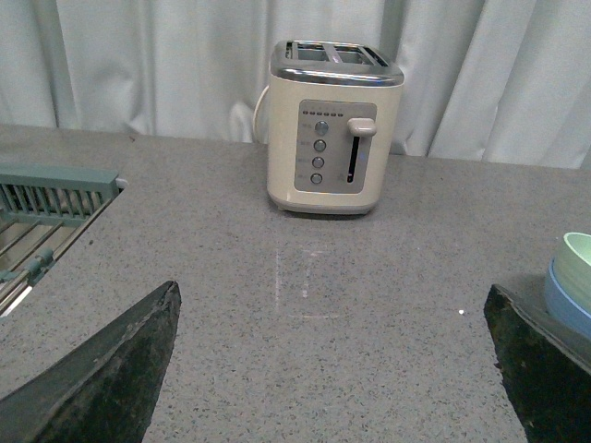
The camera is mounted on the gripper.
Seen from the camera, the spot at pixel (186, 394) lies at a depth of 27.3 centimetres.
The spot at pixel (54, 177) and the spot at pixel (429, 293) differ in depth, and the closer of them is the spot at pixel (429, 293).
Looking at the spot at pixel (42, 275) and the spot at pixel (464, 179), the one further back is the spot at pixel (464, 179).
Looking through the camera, the spot at pixel (155, 109) is about 68.3 centimetres away.
From the viewpoint of this photo, the spot at pixel (18, 121) is 71.9 centimetres away.
Measured point to point, the spot at pixel (429, 293) and the spot at pixel (42, 275) are 42.1 centimetres apart.
